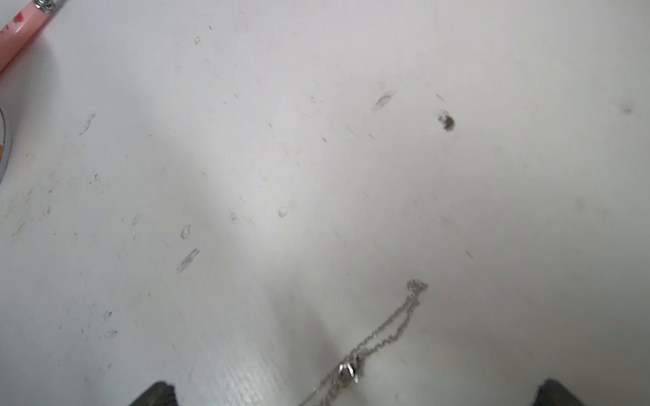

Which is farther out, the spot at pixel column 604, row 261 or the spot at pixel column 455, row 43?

spot at pixel column 455, row 43

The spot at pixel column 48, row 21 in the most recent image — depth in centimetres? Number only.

23.6

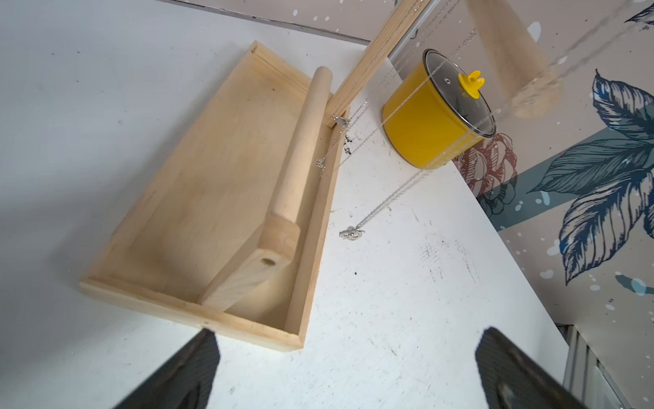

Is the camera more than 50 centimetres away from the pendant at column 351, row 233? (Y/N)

N.

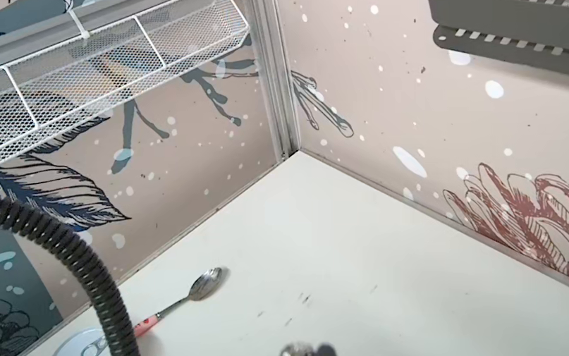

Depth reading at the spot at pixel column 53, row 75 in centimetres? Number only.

59.1

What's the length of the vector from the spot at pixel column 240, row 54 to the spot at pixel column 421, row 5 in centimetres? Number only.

34.1

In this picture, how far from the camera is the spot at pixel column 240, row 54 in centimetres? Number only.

81.5

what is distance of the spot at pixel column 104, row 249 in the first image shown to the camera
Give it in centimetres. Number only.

17.7

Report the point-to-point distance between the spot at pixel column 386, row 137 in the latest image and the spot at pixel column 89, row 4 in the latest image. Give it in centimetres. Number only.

47.5

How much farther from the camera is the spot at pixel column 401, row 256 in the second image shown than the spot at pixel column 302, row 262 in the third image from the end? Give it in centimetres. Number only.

23.6

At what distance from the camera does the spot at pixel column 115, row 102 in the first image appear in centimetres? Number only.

19.4

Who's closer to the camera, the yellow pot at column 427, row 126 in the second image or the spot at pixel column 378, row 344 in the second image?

spot at pixel column 378, row 344 in the second image

